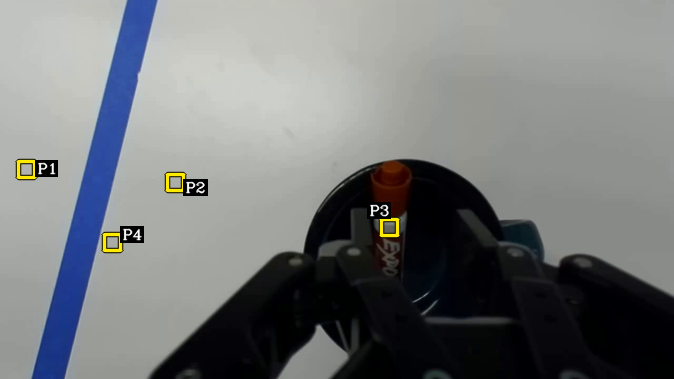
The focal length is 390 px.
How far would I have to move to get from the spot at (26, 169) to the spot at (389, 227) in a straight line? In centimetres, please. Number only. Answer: 28.3
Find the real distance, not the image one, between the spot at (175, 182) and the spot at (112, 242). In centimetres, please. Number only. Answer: 6.4
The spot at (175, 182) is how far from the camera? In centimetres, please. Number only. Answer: 28.9
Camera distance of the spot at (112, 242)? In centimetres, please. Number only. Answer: 28.6
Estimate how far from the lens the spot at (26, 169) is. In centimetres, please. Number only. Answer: 29.3
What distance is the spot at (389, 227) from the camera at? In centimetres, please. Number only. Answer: 19.5
